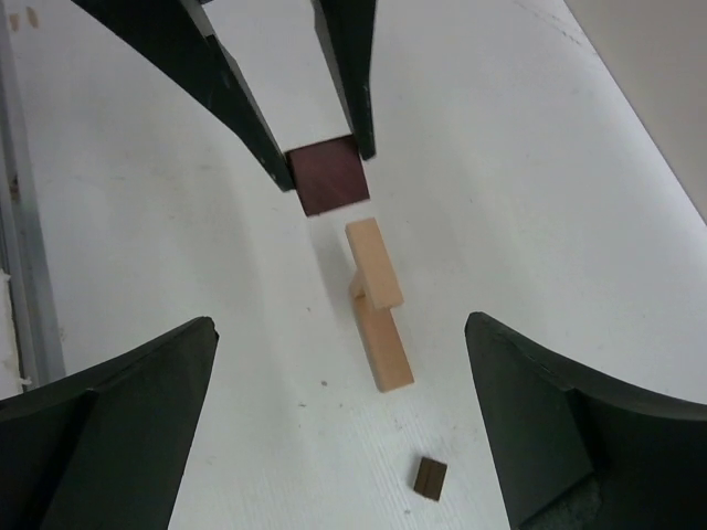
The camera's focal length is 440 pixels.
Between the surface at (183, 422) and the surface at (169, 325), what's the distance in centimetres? The actual distance between the surface at (183, 422) and the surface at (169, 325) is close to 29.8 cm.
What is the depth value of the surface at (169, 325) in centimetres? The estimated depth of the surface at (169, 325) from the camera is 39.5 cm.
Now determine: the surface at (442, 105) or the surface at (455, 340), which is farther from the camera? Comparing how far the surface at (442, 105) and the surface at (455, 340) are from the camera, the farther is the surface at (442, 105).
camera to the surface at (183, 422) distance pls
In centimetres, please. Along the camera's viewing axis, the surface at (183, 422) is 12.2 cm out.
